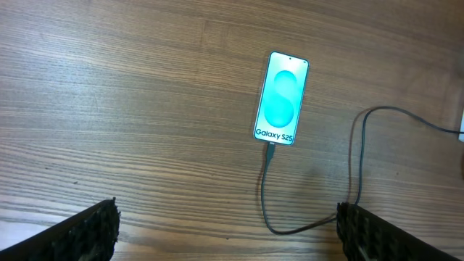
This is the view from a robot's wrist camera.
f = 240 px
- Moving forward 70 centimeters along where it's aimed, does the hand stay short of the phone? (Y/N)
- N.
- Which direction, left or right, aligns the end effector with the phone? Tell me briefly.
- To center on the phone, the arm must translate right.
